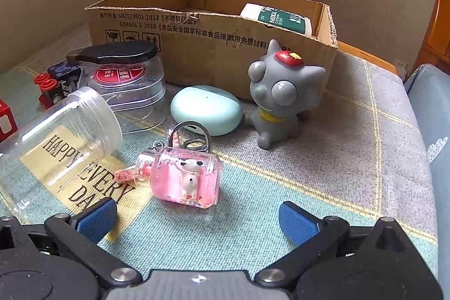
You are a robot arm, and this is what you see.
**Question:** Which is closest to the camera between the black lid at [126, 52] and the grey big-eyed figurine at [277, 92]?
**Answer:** the grey big-eyed figurine

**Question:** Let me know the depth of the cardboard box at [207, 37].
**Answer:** about 20.3 cm

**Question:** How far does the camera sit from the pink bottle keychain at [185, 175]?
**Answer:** about 13.6 cm

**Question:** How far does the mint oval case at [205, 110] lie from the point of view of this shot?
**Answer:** about 19.3 cm

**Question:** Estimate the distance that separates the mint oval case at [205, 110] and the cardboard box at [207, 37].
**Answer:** about 6.6 cm

